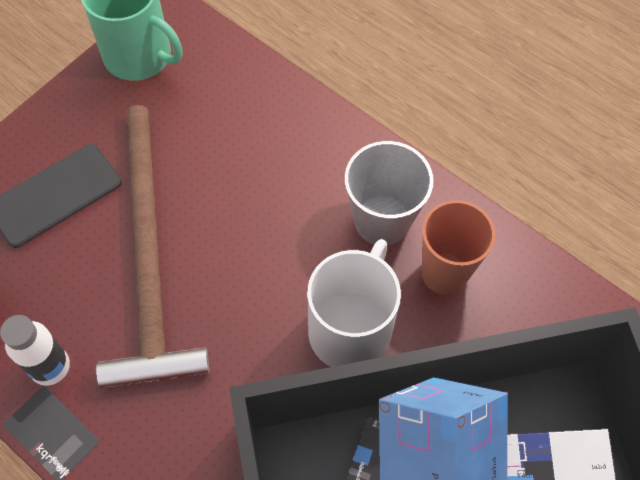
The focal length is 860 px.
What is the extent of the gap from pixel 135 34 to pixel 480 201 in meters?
0.436

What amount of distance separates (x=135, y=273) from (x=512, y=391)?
41.9 cm

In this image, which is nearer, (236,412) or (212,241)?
(236,412)

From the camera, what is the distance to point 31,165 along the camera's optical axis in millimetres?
993

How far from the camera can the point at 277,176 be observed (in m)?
0.989

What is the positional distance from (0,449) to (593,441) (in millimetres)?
1265

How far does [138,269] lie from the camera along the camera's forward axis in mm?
912

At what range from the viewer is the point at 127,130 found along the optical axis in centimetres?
101.5

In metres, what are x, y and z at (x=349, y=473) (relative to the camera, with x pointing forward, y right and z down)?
(0.804, 0.028, 0.219)

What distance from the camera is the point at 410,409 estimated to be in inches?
24.65

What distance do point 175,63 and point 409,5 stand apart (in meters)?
1.220

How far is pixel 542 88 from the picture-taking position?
2.008 metres

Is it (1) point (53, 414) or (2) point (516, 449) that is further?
(1) point (53, 414)

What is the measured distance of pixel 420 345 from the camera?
90.1 cm

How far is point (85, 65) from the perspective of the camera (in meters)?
1.056

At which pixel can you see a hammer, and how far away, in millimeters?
(147, 279), 904 millimeters

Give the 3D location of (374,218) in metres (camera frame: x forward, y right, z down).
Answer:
(0.872, 0.055, -0.022)

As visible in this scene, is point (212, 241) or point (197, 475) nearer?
point (197, 475)
